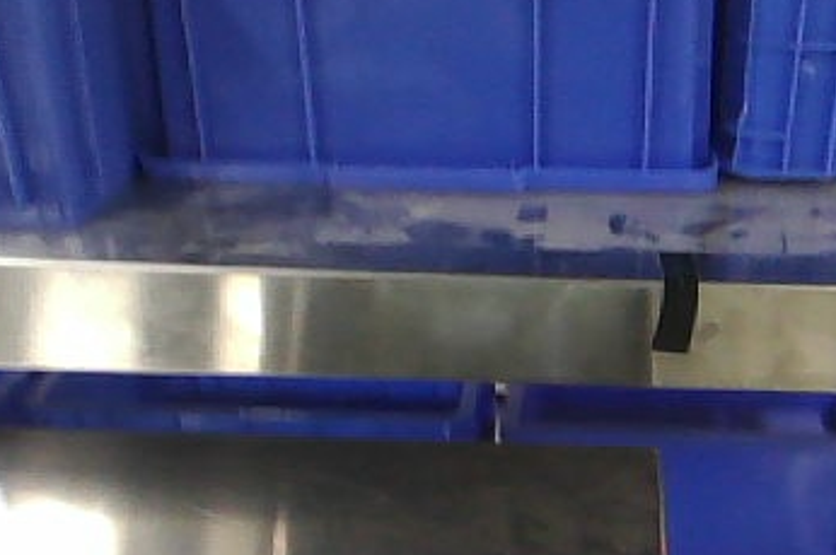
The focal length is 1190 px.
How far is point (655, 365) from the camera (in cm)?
58.5
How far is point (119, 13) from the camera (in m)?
0.68
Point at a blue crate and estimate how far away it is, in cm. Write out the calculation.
Location: (477, 39)
Opposite edges: (155, 36), (711, 36)
Size in the image = 711 - 155 = 556 px
Real size ≈ 32.5 cm
Distance = focal length × real size / size in the image = 1190 × 32.5 / 556 = 69.6 cm
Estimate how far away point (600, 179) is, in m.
0.71
